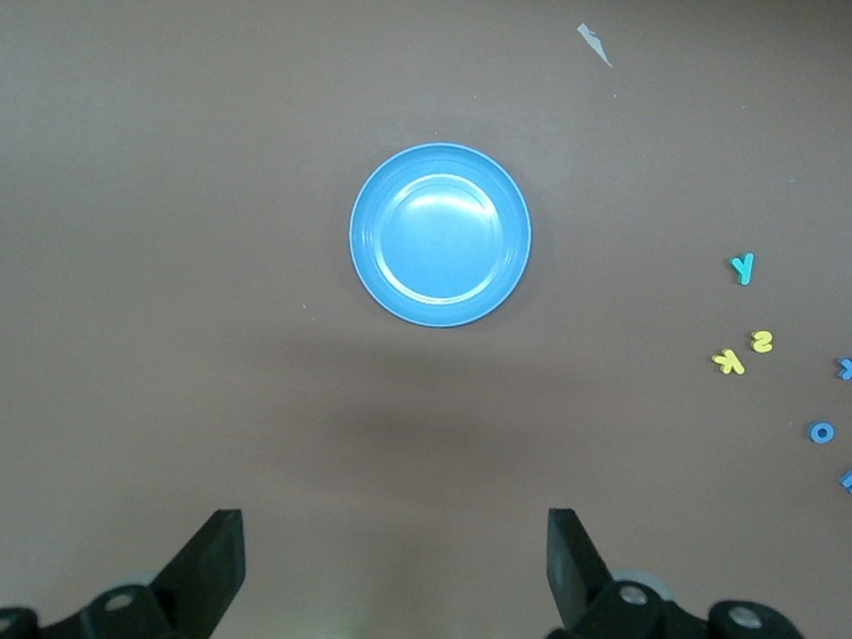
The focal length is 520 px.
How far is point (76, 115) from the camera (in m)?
0.57
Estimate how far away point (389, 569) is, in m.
0.65
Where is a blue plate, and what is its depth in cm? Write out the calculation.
Position in the image: (439, 232)
Opposite edges: (440, 143), (440, 326)
Span in pixels = 326 - 143 = 183 px
Actual span ≈ 19.8 cm
Depth = focal length × actual span / span in pixels = 520 × 19.8 / 183 = 56.3 cm
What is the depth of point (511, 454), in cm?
61.9
